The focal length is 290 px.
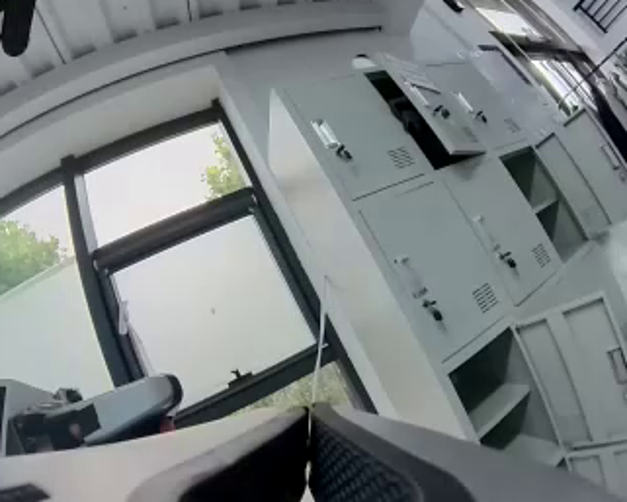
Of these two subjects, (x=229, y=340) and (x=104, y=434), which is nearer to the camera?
(x=104, y=434)

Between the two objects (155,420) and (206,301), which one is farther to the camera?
(206,301)

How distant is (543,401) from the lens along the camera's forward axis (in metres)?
0.642

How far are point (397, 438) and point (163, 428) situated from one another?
8.24 inches

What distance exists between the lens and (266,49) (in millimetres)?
1550

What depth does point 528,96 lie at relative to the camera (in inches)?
46.43

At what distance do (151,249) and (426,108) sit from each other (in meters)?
1.307

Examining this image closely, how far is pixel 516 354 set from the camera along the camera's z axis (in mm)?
718

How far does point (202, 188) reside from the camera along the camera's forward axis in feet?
4.969

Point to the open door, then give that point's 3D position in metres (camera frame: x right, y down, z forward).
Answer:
(581, 364), at (0.674, 0.282, 0.554)

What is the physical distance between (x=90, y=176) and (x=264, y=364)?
1.441 metres

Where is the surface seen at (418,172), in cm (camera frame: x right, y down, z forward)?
(30.6, -22.8, 81.1)

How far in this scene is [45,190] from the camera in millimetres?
1329

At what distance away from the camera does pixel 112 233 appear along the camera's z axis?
136.8 centimetres

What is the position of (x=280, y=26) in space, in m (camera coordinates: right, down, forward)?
(-0.195, -1.312, 1.469)

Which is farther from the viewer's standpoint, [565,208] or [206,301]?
[206,301]

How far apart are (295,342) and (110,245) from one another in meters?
1.023

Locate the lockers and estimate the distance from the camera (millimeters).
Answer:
(467, 241), 761 millimeters

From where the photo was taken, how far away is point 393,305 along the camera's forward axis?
69.7 centimetres
